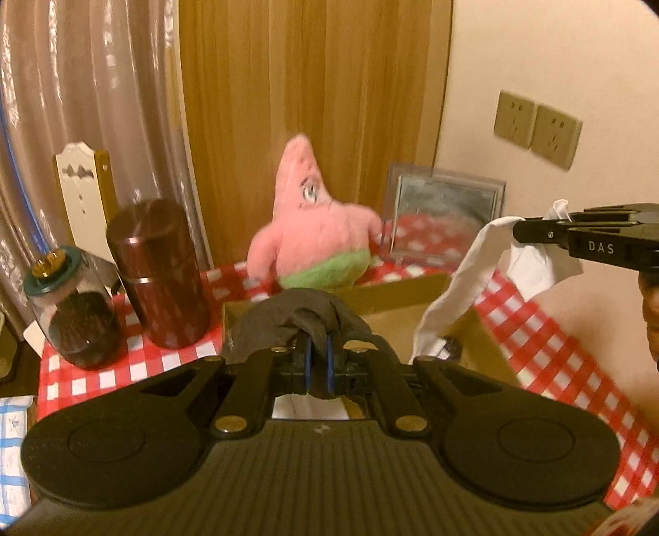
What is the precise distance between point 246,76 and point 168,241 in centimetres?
25.8

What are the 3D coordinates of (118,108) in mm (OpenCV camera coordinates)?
(-788, -593, 894)

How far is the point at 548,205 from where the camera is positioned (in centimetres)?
41.3

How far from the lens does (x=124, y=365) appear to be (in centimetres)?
36.5

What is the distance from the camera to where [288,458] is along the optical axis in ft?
0.165

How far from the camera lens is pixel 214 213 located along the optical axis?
19.01 inches

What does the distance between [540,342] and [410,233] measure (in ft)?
0.995

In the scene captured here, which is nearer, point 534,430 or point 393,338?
point 534,430

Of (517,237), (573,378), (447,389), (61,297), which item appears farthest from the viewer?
(573,378)

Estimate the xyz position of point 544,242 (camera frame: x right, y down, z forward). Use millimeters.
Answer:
(176, -15, 196)

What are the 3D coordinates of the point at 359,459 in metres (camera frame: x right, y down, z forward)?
(0.007, 0.038, 0.050)

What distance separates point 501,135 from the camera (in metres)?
0.458

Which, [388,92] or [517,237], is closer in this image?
[517,237]

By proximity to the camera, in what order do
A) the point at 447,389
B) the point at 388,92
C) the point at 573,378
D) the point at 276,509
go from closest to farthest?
the point at 276,509
the point at 447,389
the point at 573,378
the point at 388,92

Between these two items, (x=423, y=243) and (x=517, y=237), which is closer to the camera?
(x=517, y=237)

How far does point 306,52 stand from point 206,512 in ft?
1.652

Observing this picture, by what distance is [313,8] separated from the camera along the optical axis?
1.136 feet

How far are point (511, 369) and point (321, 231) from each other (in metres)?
0.311

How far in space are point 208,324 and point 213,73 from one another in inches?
14.45

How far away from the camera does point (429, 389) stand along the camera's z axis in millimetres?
78

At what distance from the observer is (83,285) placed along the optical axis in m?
0.317

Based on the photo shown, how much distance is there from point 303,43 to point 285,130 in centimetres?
14.5

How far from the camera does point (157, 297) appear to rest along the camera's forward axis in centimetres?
34.4
